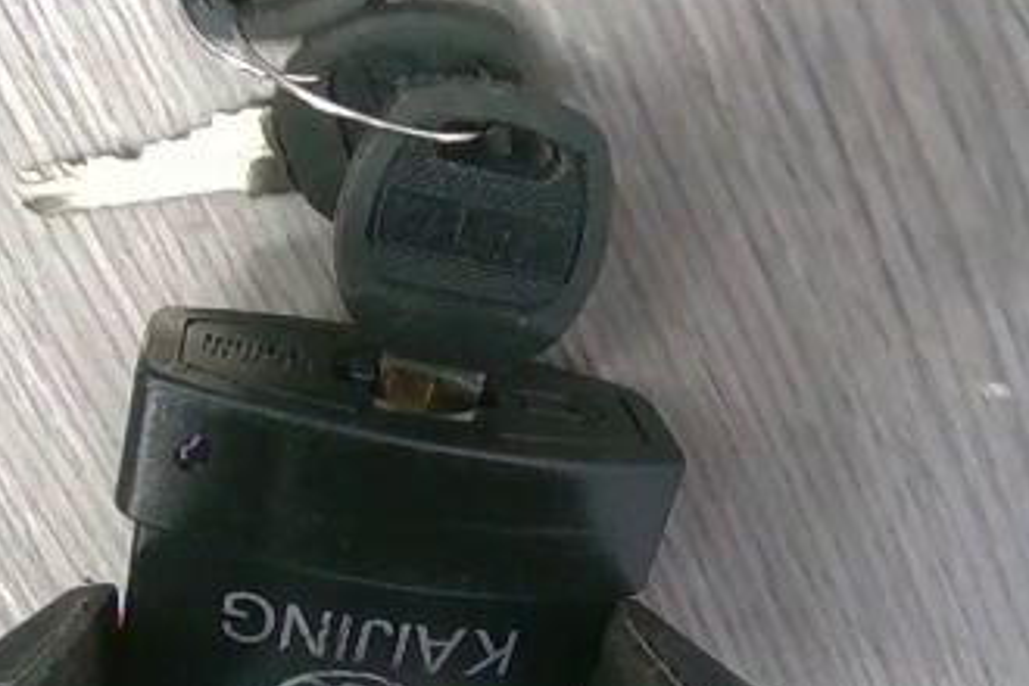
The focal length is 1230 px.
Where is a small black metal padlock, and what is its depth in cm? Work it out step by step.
Location: (375, 584)
Edges: (135, 522), (605, 621)
Apparent size = √((605 - 135)² + (621 - 522)²) = 480 px
Actual size ≈ 5.0 cm
Depth = focal length · actual size / apparent size = 1230 · 5.0 / 480 = 12.8 cm
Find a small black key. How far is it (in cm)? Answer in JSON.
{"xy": [403, 45], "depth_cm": 12.5}
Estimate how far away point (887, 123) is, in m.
0.129
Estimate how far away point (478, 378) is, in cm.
12.6
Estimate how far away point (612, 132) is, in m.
0.134
